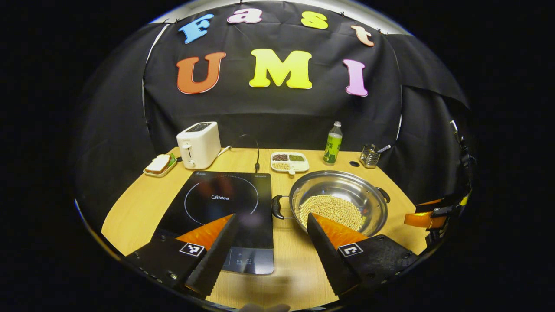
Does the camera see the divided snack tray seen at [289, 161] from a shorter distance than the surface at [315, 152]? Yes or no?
yes
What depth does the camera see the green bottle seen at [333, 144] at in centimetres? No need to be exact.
51
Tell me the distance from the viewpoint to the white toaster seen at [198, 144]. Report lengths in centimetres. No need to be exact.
45
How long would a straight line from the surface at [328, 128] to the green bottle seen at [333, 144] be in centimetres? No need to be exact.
29
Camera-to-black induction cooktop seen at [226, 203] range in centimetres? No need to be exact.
30
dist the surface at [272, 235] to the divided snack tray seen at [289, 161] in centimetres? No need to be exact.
38
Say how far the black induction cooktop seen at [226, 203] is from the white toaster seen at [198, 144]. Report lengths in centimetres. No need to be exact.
29
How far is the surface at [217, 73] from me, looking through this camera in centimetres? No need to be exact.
57
